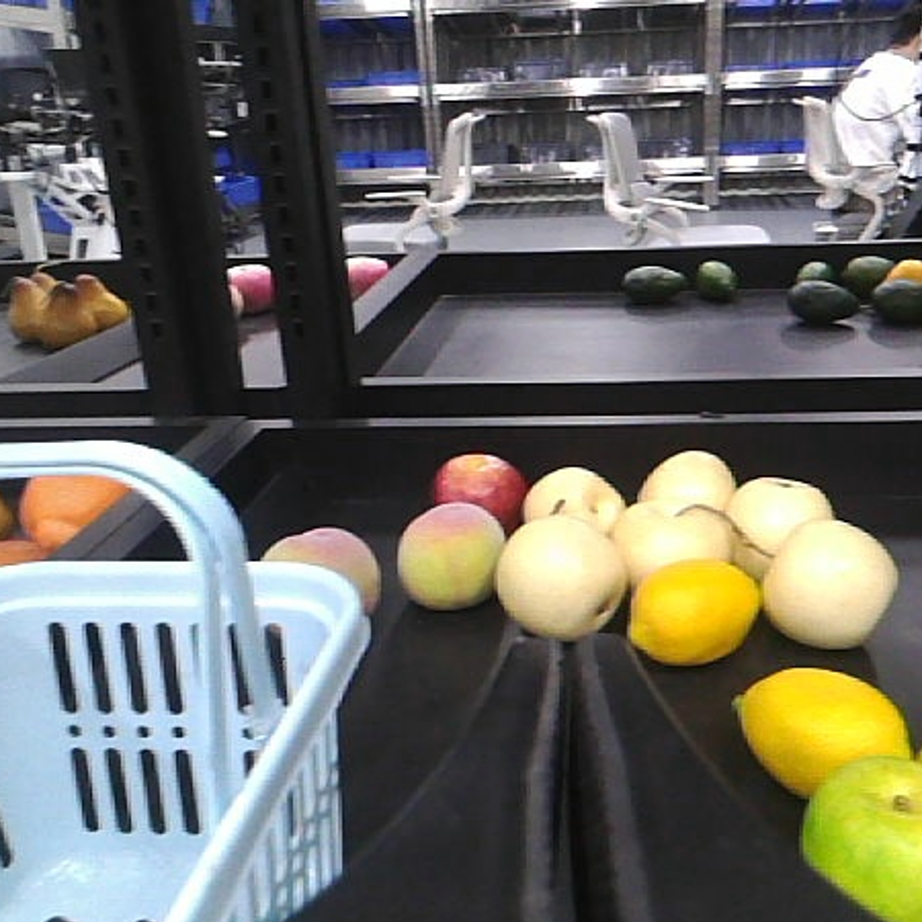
Find the gripper displacement, left-right and up-down in the camera view, that aligns it with the basket at 126,808.
The gripper is lined up with the basket at 126,808 once it moves 20.1 cm to the left and 25.5 cm down.
How far is it from the fingertips to the handle at 193,507?
The handle at 193,507 sits 21.5 cm from the gripper's fingertips.
Need depth of the basket at 126,808 from the camera.
The distance between the lens and the basket at 126,808 is 48.1 cm.
